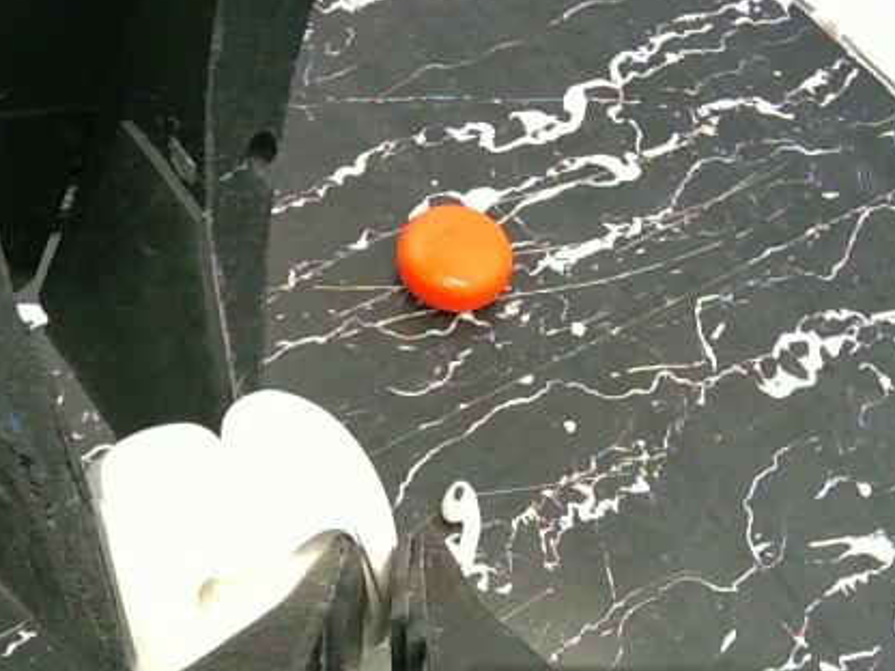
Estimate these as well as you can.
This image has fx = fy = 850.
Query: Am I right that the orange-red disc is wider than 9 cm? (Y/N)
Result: N
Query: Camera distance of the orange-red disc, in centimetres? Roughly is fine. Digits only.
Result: 35
